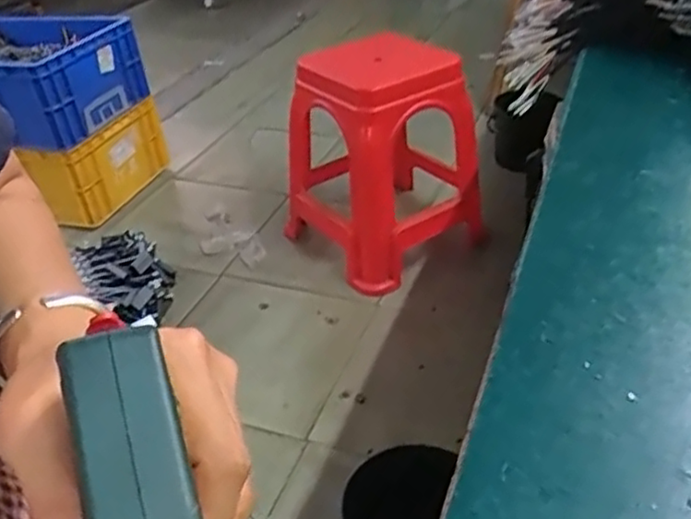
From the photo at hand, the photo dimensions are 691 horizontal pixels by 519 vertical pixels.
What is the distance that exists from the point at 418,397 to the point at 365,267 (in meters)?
0.32

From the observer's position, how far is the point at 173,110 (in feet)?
8.45

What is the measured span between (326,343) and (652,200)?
105.9 cm

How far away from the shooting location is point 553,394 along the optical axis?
0.34 meters

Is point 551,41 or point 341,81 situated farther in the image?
point 341,81

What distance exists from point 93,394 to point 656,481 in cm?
24.2

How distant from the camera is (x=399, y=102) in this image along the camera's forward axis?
1.34 meters

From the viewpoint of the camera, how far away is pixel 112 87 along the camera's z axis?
1.79 meters

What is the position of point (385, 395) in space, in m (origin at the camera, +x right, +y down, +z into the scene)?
(0.082, 0.280, 1.398)

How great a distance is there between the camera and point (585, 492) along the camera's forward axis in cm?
29.4

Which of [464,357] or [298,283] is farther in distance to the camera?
[298,283]

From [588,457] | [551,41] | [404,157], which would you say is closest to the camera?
[588,457]

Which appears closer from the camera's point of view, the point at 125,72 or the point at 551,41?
the point at 551,41

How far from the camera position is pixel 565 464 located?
1.004ft

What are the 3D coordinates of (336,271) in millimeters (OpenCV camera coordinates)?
(-21, 29, 1579)

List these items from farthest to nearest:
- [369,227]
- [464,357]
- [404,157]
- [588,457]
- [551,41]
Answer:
[404,157], [369,227], [464,357], [551,41], [588,457]

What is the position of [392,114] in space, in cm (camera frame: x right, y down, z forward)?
(9.4, -28.8, 135.7)

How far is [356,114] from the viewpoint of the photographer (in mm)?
1360

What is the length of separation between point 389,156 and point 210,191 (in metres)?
0.76

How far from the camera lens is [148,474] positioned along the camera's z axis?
0.555 feet

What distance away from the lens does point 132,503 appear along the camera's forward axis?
0.541ft

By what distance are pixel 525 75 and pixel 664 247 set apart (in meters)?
0.37

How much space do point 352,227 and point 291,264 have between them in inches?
8.71
